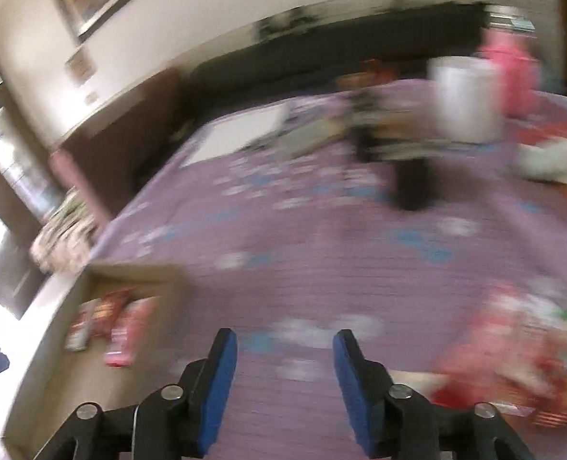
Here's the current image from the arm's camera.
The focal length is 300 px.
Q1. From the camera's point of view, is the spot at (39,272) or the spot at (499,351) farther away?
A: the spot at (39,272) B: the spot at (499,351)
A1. A

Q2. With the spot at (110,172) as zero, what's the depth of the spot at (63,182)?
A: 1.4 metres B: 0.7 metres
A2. A

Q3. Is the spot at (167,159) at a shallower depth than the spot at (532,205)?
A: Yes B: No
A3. B

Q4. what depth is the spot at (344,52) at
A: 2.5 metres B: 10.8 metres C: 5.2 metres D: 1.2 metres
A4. D

